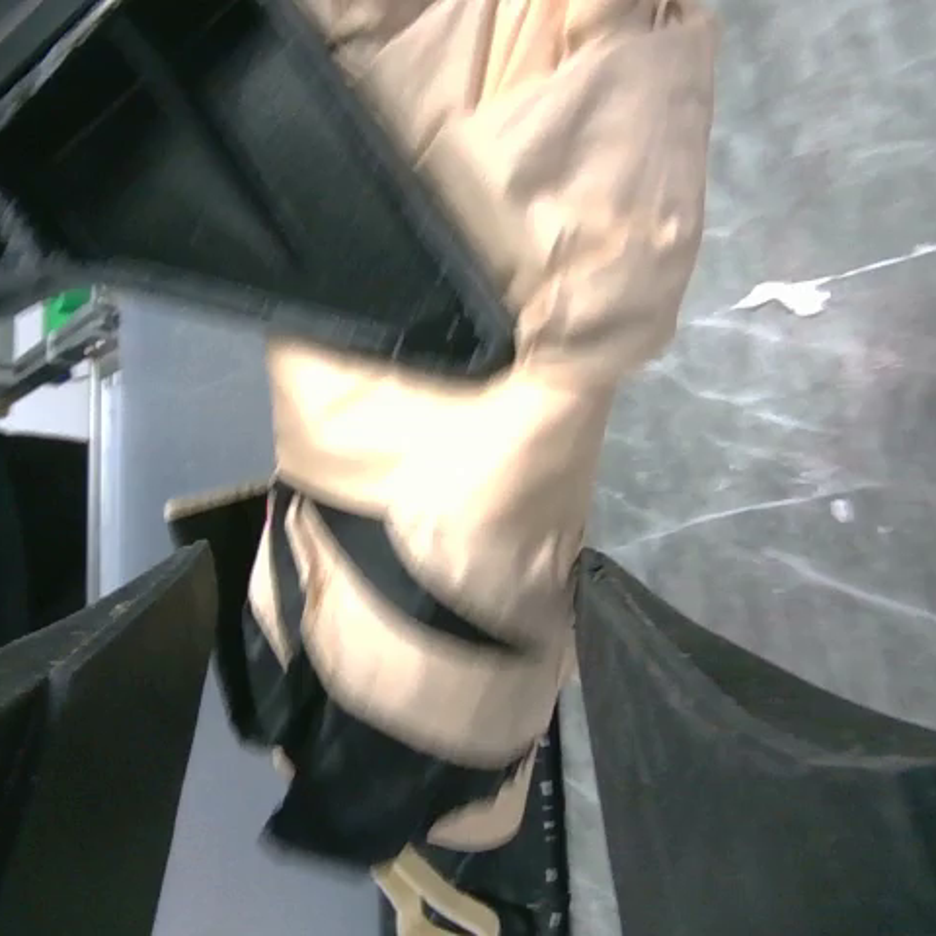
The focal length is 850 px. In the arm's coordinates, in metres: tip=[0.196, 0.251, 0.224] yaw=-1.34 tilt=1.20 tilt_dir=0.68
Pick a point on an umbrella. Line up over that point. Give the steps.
Umbrella: pixel (500, 449)
Going straight down, the gripper lands at: (392, 570)
Gap right in the image: about 0.026 m
Gap up in the image: about 0.019 m
Image right, in the arm's axes = (cos(yaw), sin(yaw)) = (cos(-1.34), sin(-1.34)) = (0.229, -0.973)
Image up, in the arm's axes = (-sin(yaw), cos(yaw)) = (0.973, 0.229)
Move = gap right * image right + gap up * image up = 0.026 * (0.229, -0.973) + 0.019 * (0.973, 0.229) = (0.024, -0.021) m
Target = tip + move = (0.196, 0.251) + (0.024, -0.021) = (0.220, 0.230) m
Length of the move = sqrt(0.024^2 + (-0.021)^2) = 0.032 m
Lined up already (within 0.02 m)? 0.032 >= 0.02, so no
